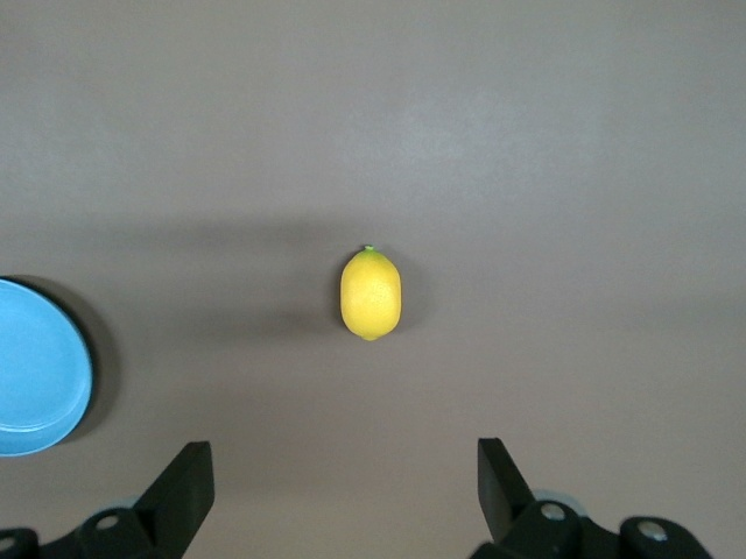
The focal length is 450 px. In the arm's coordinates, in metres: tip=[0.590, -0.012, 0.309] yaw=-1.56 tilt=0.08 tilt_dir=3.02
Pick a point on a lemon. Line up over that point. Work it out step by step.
Lemon: pixel (371, 282)
Spot straight below the gripper: (363, 291)
Gap right in the picture ≈ 0.007 m
Gap up in the picture ≈ 0.009 m
Picture right, in the arm's axes = (cos(yaw), sin(yaw)) = (cos(-1.56), sin(-1.56)) = (0.011, -1.000)
Picture up, in the arm's axes = (-sin(yaw), cos(yaw)) = (1.000, 0.011)
Move = gap right · picture right + gap up · picture up = 0.007 · (0.011, -1.000) + 0.009 · (1.000, 0.011) = (0.009, -0.007) m
Target = tip + move = (0.590, -0.012) + (0.009, -0.007) = (0.599, -0.019) m
Distance to move = √(0.009² + (-0.007)²) = 0.011 m
Lined up before moving (within 0.02 m)? 0.011 < 0.02, so yes
